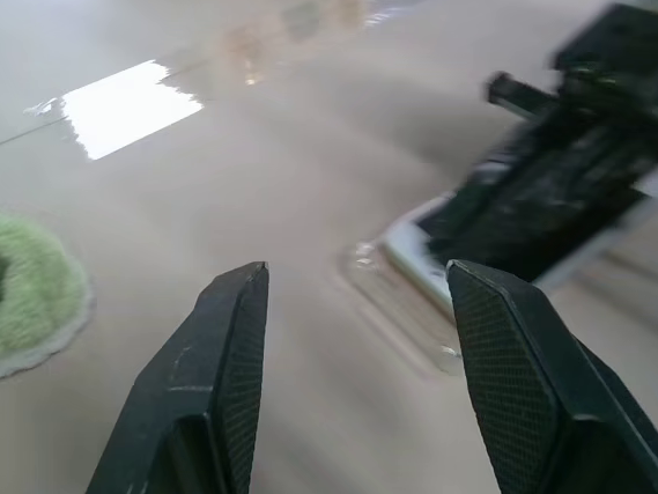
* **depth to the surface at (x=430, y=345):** 159 millimetres.
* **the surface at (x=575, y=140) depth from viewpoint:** 152 millimetres.
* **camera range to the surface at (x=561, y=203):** 150 millimetres.
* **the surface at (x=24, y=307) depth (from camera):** 150 millimetres.
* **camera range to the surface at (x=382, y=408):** 140 millimetres.
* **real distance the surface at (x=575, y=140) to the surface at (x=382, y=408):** 108 millimetres.
